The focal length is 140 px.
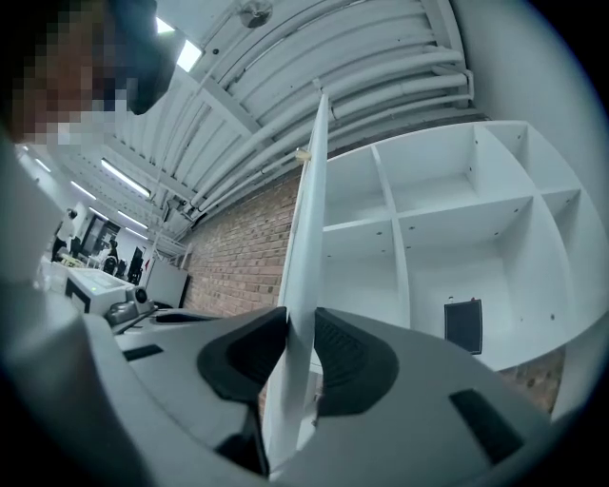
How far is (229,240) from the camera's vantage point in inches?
55.76

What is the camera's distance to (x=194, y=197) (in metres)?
1.804

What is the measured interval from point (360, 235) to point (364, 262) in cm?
17.6

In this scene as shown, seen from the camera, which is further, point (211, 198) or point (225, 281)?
point (211, 198)

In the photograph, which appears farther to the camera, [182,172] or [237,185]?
[182,172]

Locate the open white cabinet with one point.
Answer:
(447, 218)

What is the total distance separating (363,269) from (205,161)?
93.31 inches

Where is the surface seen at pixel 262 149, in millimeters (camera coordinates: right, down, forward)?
(-428, -912, 1283)

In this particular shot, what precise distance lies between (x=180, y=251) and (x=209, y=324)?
3.211m

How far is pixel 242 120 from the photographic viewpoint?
1.036 m

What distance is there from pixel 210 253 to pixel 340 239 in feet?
5.748

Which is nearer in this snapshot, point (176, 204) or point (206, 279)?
point (206, 279)

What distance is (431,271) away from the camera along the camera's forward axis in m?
0.380

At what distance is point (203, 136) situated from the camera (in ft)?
4.350

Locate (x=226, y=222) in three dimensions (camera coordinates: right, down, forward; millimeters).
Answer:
(-987, -229, 1693)

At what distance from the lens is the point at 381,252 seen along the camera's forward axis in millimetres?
453

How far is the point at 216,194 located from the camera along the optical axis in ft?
5.584

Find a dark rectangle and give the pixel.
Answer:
(462, 325)

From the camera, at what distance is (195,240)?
2.355 meters
